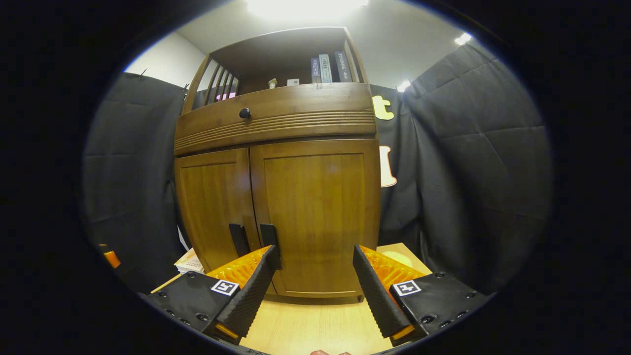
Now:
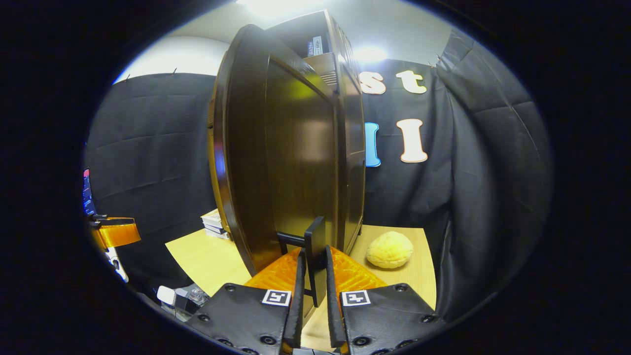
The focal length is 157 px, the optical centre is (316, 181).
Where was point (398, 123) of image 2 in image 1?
hidden
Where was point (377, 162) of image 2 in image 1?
hidden
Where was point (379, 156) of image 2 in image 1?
hidden
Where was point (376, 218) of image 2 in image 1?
hidden
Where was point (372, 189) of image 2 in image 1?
hidden
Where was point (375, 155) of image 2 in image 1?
hidden
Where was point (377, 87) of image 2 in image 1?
hidden
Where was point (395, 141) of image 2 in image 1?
hidden
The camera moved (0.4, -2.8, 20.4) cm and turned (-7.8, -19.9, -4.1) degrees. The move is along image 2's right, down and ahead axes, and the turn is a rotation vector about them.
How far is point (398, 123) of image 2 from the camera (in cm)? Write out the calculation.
Match in image 1: hidden, so can't triangulate
Depth by eye ≈ 90.3 cm
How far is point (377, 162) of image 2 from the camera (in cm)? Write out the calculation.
Match in image 1: hidden, so can't triangulate
Depth by eye ≈ 100.4 cm
